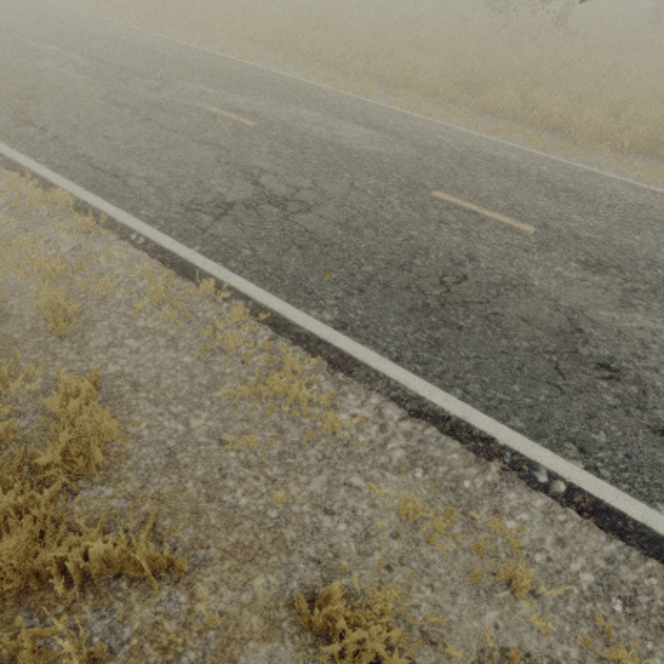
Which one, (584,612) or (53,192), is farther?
(53,192)

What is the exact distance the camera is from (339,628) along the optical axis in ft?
9.80

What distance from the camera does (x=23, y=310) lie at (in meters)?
5.23

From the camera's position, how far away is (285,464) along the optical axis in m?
4.23

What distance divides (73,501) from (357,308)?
10.6ft

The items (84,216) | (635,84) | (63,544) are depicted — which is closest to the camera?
(63,544)

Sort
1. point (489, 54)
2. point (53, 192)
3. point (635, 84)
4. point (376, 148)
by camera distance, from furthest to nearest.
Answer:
point (489, 54)
point (635, 84)
point (376, 148)
point (53, 192)

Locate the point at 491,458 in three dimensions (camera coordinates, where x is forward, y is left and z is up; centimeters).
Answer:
(453, -124, -101)

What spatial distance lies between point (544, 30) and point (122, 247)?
871 inches

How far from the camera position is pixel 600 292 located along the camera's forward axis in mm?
6495

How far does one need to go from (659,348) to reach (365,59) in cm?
1111

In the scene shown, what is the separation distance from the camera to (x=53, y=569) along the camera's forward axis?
308cm

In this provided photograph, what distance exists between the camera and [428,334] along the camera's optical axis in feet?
18.1

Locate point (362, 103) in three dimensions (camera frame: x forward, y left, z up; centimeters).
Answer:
(1183, -57, 472)

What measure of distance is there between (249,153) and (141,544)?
21.9ft

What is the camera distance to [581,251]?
726cm

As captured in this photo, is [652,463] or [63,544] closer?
[63,544]

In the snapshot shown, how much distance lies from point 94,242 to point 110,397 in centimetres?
264

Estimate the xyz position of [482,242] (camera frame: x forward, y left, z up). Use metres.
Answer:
(7.12, -1.82, 1.09)

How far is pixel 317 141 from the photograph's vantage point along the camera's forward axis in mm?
9311

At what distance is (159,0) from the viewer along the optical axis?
717 inches

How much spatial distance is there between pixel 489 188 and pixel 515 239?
5.27 feet

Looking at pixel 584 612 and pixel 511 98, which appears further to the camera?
pixel 511 98
